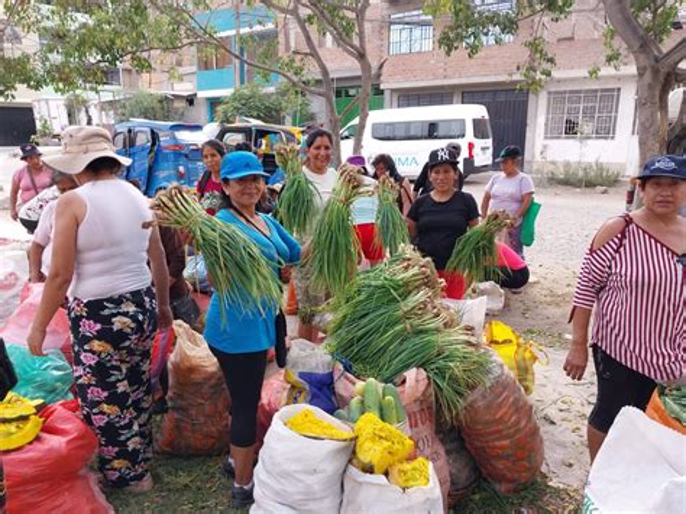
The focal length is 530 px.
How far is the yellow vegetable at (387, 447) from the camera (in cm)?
183.9
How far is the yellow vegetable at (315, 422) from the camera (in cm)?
193.1
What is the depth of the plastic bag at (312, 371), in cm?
242.8
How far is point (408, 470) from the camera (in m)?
1.78
